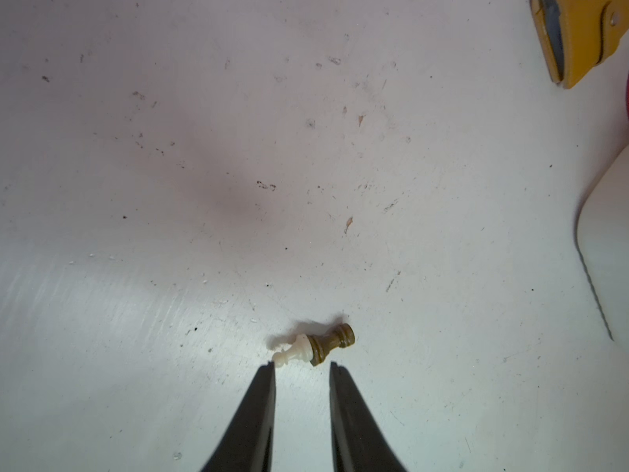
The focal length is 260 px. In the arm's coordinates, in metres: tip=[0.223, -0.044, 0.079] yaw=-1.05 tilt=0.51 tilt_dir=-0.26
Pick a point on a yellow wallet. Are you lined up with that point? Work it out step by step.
Yellow wallet: pixel (583, 28)
Spot straight below the gripper: (258, 309)
Error right in the picture ≈ 0.259 m
Error up in the picture ≈ 0.186 m
Picture right, in the arm's axes = (cos(yaw), sin(yaw)) = (cos(-1.05), sin(-1.05)) = (0.498, -0.867)
Picture up, in the arm's axes = (-sin(yaw), cos(yaw)) = (0.867, 0.498)
Move = error right · picture right + error up · picture up = 0.259 · (0.498, -0.867) + 0.186 · (0.867, 0.498) = (0.290, -0.132) m
Goal = tip + move = (0.223, -0.044) + (0.290, -0.132) = (0.513, -0.176) m
Length of the move = √(0.290² + (-0.132)²) = 0.319 m
Lined up (within 0.02 m)? 0.319 ≥ 0.02, so no
